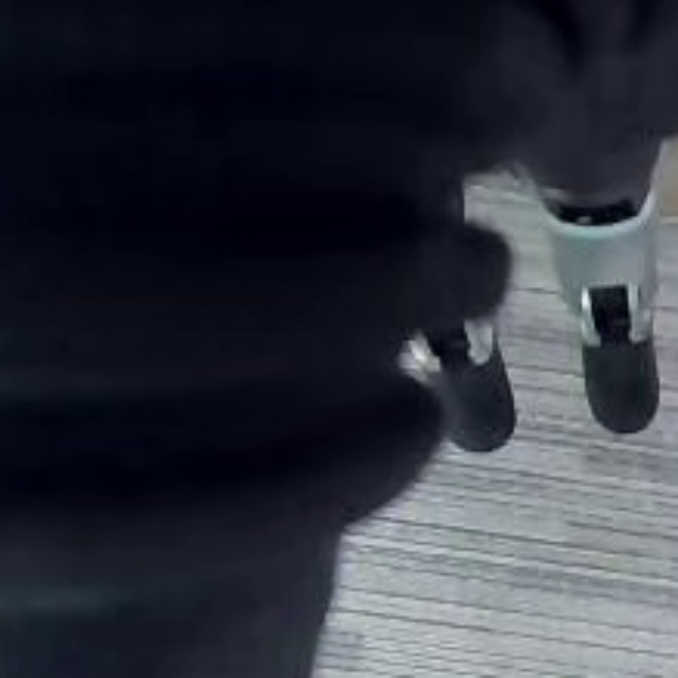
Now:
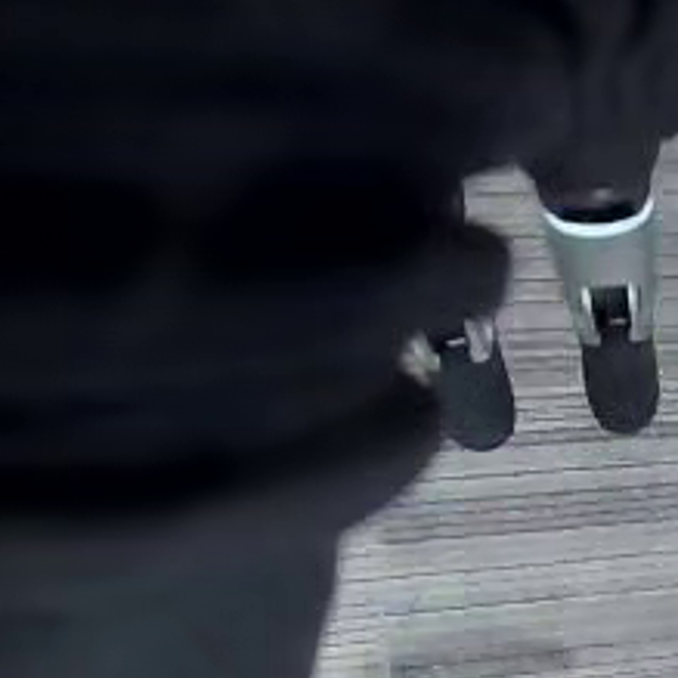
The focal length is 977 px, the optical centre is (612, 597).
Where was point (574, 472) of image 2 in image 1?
out of view
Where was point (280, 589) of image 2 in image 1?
on the gripper
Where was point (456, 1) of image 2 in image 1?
on the gripper
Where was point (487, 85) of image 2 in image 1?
on the gripper
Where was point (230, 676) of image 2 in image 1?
on the gripper
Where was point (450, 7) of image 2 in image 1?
on the gripper
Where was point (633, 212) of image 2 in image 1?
on the gripper
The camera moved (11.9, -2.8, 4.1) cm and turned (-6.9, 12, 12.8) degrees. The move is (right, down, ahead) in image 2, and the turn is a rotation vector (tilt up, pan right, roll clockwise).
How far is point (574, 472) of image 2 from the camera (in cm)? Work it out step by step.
Match in image 1: out of view, so can't triangulate
Depth ~ 61.9 cm
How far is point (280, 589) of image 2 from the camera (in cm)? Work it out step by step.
Match in image 1: it moves with the camera, so can't triangulate
Depth ~ 7.1 cm
